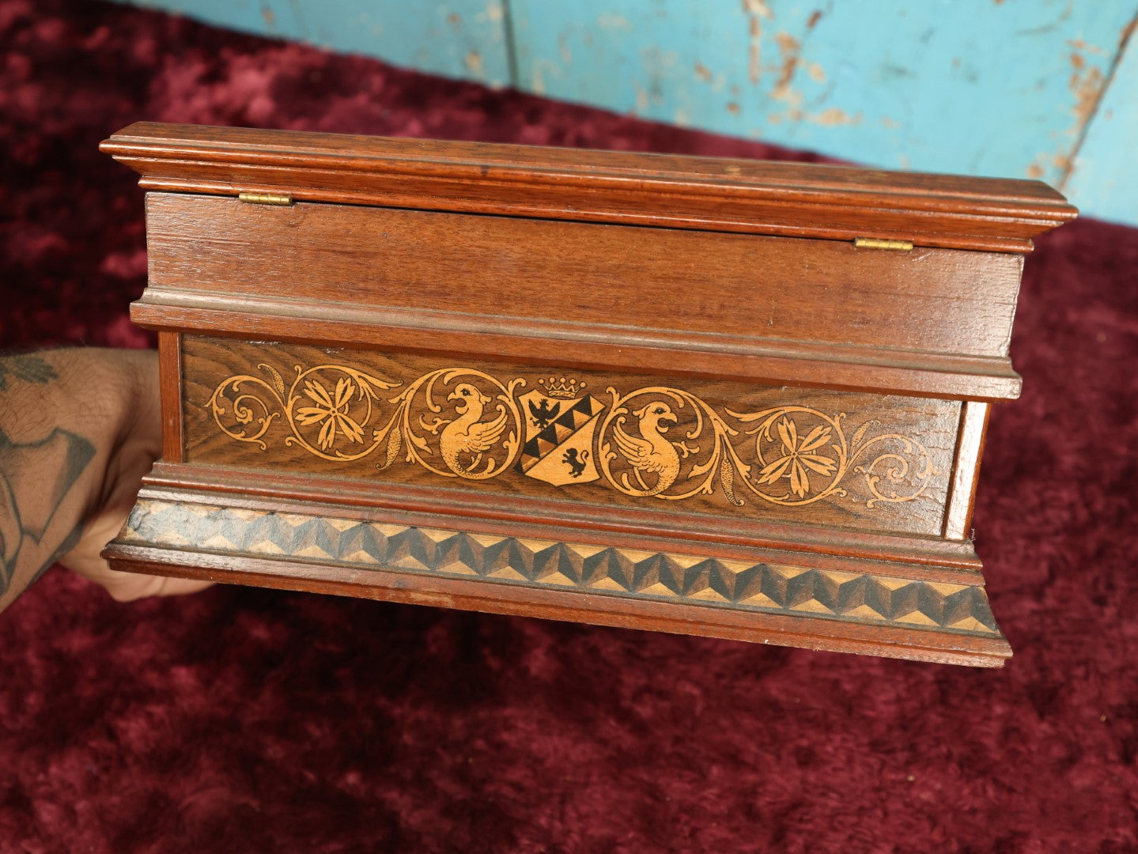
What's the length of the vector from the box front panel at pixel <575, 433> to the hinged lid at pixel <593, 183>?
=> 0.081 m
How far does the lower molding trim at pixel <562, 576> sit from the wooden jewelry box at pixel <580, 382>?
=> 0.062 m
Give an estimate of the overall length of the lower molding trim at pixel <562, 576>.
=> 0.284 m
